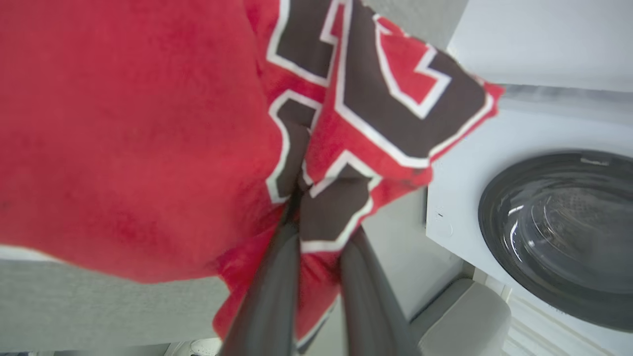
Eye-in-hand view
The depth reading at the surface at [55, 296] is 0.114 m.
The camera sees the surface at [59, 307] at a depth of 0.116 m.
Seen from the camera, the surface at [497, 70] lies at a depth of 0.692 m.
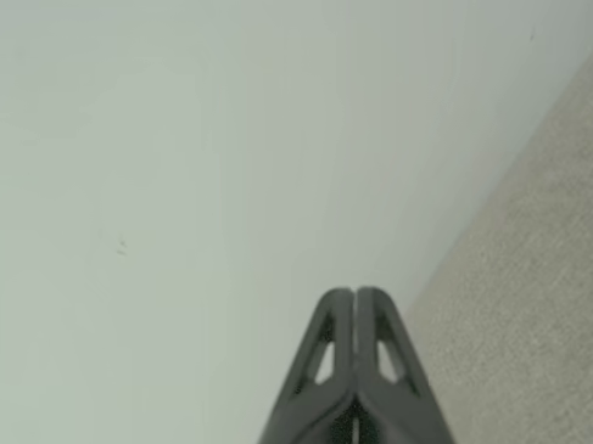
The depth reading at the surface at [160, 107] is 0.589 m.
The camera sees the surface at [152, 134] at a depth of 0.602 m.
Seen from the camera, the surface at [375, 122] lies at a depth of 0.581 m.
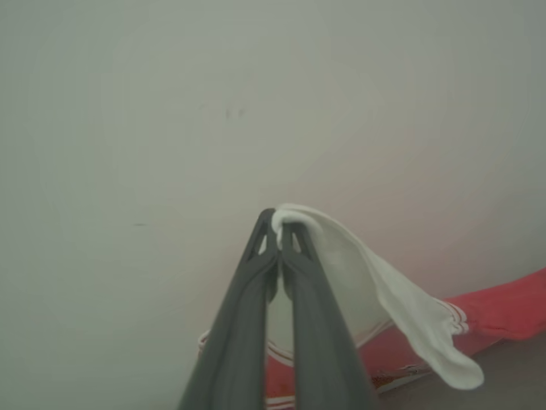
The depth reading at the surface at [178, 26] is 0.236 m.
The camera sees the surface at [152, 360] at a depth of 0.366 m.
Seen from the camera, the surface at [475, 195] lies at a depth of 0.341 m.
